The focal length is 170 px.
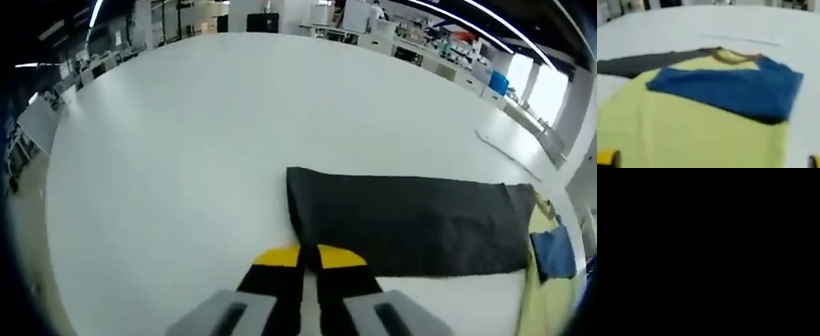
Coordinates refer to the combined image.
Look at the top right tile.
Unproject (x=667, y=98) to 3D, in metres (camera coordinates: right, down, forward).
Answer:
(-0.077, 0.027, 0.303)

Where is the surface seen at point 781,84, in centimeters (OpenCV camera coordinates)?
(13.4, 0.1, 28.3)

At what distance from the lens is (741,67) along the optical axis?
13.94 inches

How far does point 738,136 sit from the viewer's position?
0.699 ft

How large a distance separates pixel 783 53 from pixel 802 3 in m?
4.783

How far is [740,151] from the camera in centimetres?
19.3

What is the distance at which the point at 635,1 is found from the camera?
4.984m

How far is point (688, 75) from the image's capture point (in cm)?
34.3

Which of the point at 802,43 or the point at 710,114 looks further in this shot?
the point at 802,43

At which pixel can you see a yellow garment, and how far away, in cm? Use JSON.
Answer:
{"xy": [689, 149], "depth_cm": 20.8}

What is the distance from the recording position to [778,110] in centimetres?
23.1

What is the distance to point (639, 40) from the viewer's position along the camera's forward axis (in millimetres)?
658

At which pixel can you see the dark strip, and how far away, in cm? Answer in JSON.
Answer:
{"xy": [650, 63], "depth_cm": 43.7}

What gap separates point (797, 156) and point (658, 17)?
1153 millimetres

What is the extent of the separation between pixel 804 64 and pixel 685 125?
29.0cm

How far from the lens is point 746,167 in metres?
0.173

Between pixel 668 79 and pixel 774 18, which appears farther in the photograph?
pixel 774 18

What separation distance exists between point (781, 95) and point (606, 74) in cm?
47.3

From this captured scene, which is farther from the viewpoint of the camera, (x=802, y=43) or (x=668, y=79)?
(x=802, y=43)
